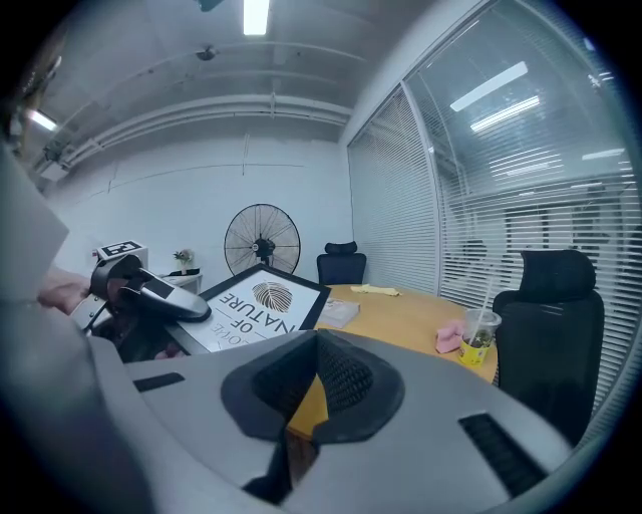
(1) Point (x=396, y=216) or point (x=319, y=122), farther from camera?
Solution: point (x=319, y=122)
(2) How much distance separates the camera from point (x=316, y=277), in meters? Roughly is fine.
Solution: 1.9
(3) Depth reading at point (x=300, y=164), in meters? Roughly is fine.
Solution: 1.9
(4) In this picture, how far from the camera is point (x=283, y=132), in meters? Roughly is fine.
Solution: 1.8
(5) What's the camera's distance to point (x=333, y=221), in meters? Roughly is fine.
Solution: 1.9
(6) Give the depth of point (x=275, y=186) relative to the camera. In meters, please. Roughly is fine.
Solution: 1.8
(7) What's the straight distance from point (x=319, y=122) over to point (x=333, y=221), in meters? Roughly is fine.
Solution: 1.7
